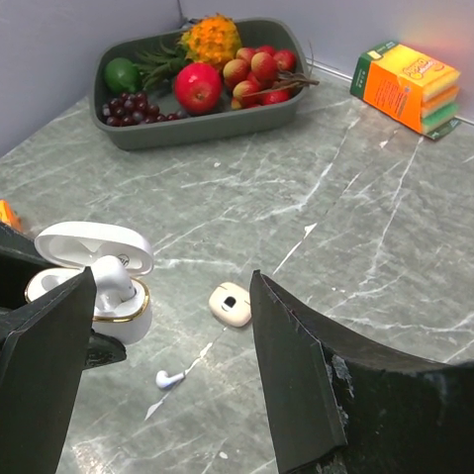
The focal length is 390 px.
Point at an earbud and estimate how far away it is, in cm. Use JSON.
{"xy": [162, 380], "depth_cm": 43.0}
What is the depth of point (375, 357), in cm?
7.0
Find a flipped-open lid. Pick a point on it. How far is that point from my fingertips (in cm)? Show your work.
Where the fingertips would meet: pixel (170, 282), depth: about 14.9 cm
Flipped-open lid: pixel (68, 243), depth: about 16.8 cm
Forward = object depth - fingertip depth = 16.8 - 14.9 = 1.9 cm
Right of the fingertips: about -4.5 cm
Down from the fingertips: about -1.4 cm
Total distance = sqrt(forward^2 + right^2 + down^2) = sqrt(1.9^2 + (-4.5)^2 + (-1.4)^2) = 5.1 cm
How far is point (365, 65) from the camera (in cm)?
59.8
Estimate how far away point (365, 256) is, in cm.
48.9
